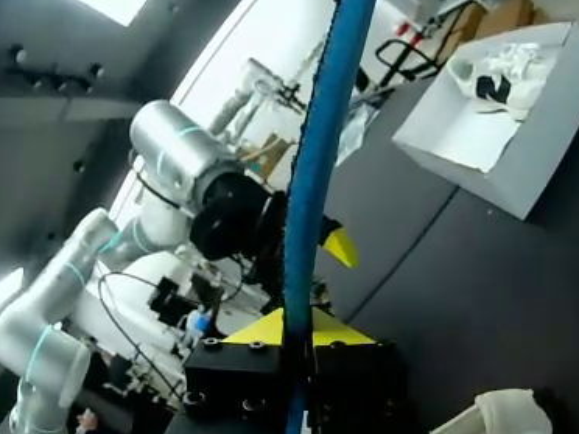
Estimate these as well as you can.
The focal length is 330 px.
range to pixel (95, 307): 477.3 cm
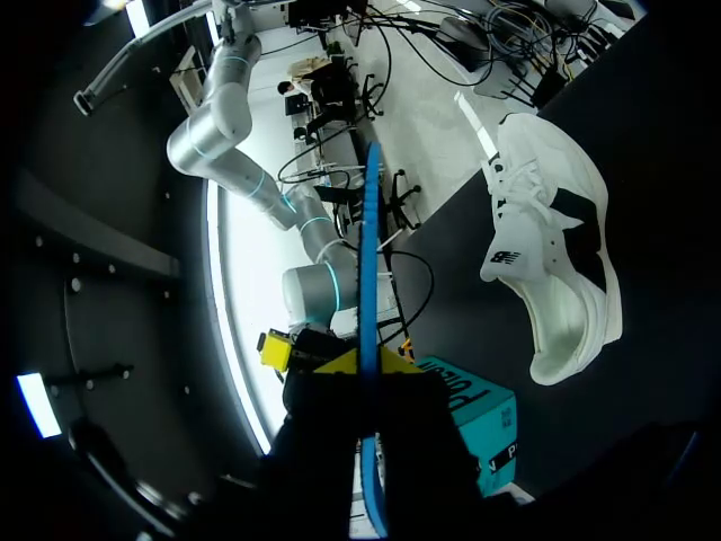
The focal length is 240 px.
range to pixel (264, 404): 284.6 cm
